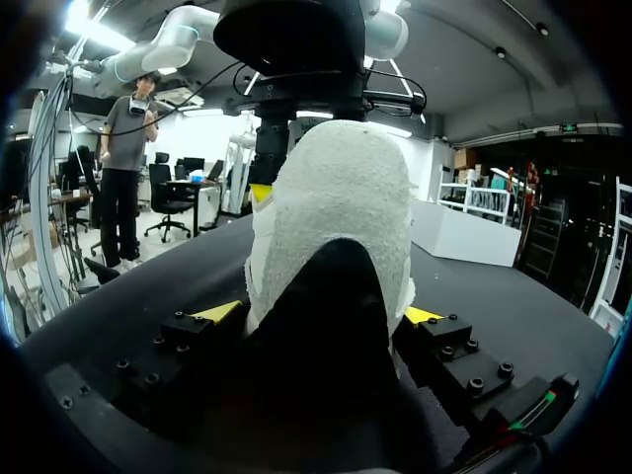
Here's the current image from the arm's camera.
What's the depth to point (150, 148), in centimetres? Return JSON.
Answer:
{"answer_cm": 397.3}
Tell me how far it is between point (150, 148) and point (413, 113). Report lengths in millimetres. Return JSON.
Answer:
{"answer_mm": 6400}
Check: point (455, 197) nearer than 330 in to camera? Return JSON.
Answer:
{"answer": true}
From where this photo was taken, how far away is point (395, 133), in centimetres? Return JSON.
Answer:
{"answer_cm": 432.8}
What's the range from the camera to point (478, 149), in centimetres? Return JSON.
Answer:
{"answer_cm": 347.6}
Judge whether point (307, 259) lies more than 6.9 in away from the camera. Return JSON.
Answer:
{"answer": false}
